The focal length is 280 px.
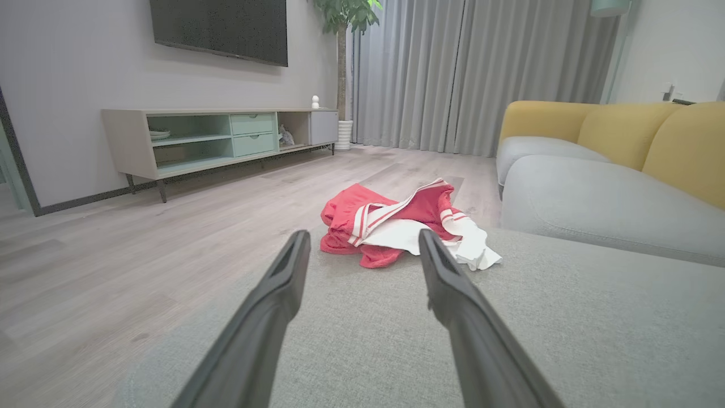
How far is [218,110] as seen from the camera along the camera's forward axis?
174.6 cm

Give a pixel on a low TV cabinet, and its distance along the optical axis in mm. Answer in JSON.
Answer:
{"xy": [226, 136], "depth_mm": 1862}

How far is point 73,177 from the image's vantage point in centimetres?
142.1

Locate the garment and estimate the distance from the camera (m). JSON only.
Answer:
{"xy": [397, 226], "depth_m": 0.389}

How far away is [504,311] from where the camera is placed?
0.279m

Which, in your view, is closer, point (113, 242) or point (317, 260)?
point (317, 260)

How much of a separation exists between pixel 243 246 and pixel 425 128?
3133mm

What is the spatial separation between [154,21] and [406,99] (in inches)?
110.22

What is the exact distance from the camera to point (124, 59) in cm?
150.7

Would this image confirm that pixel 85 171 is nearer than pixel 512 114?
Yes

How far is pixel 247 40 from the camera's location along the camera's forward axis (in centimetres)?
213.0

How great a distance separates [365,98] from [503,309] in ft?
13.048

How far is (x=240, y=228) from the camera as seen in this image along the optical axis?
51.42 inches

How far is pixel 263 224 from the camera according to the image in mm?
1353

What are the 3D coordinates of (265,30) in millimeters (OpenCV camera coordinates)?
(-809, -1550, 2266)

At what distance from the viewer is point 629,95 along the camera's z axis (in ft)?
7.271

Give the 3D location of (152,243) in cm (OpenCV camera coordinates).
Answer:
(-88.0, 11.2, 113.2)

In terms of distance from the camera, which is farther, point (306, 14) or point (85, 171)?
point (306, 14)

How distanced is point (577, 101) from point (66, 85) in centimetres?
423.6
